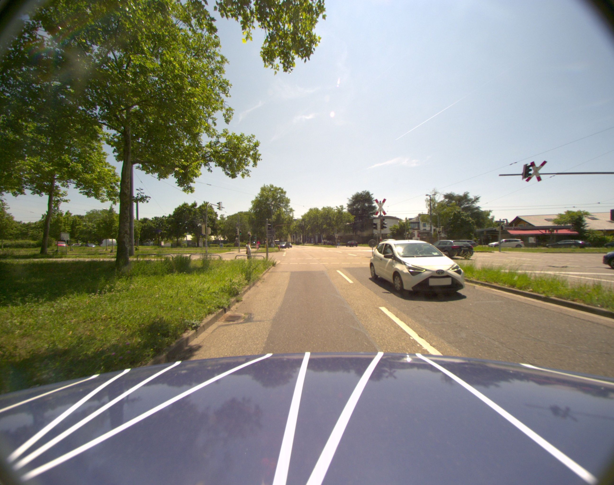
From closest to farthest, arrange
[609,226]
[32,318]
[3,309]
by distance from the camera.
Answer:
1. [32,318]
2. [3,309]
3. [609,226]

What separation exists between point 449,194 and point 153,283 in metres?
87.7

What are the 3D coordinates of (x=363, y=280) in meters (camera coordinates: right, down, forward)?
(2.14, 1.38, 8.32)

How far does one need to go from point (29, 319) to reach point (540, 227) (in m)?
64.8

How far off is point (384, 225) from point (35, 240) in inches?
3557

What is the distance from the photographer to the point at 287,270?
1202cm

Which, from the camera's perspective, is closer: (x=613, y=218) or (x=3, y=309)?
(x=3, y=309)

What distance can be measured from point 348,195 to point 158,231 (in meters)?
59.9

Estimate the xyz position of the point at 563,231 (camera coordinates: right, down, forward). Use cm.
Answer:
(4827, -254, 4072)

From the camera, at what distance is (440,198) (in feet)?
170

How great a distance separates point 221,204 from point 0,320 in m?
20.0

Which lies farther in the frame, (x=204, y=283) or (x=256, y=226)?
(x=256, y=226)

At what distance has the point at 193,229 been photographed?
5378cm

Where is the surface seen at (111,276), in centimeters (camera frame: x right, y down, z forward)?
(-697, 113, 764)

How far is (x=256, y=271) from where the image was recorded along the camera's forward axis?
865 centimetres

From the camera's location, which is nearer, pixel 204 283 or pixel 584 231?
pixel 204 283

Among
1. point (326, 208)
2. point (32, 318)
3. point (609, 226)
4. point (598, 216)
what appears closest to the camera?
point (32, 318)

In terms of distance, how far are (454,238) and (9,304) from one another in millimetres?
63375

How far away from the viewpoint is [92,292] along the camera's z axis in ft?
20.3

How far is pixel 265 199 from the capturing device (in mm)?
61959

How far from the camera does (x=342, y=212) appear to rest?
217ft

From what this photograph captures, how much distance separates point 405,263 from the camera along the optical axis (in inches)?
257

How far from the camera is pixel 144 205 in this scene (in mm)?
10375
